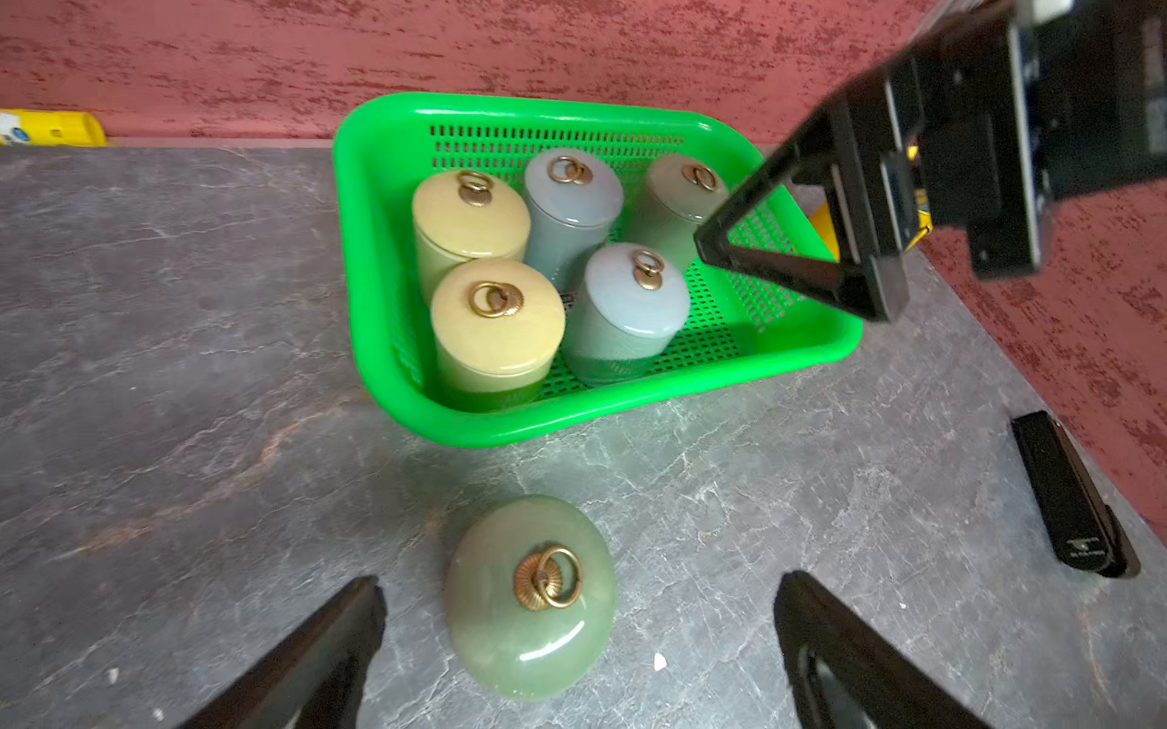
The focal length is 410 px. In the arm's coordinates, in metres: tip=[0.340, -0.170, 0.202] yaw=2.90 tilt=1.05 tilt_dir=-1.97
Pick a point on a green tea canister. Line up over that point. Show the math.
Green tea canister: pixel (529, 597)
Going straight down, the gripper lands at: (518, 612)
Offset right in the image ≈ 0.005 m
Offset up in the image ≈ 0.005 m
Image right, in the arm's axes = (cos(yaw), sin(yaw)) = (cos(2.90), sin(2.90)) = (-0.971, 0.239)
Image up, in the arm's axes = (-sin(yaw), cos(yaw)) = (-0.239, -0.971)
Move = offset right × image right + offset up × image up = 0.005 × (-0.971, 0.239) + 0.005 × (-0.239, -0.971) = (-0.006, -0.004) m
Goal = tip + move = (0.340, -0.170) + (-0.006, -0.004) = (0.334, -0.174) m
Distance to move = √((-0.006)² + (-0.004)²) = 0.007 m
Lined up before the move (within 0.02 m)? 0.007 < 0.02, so yes
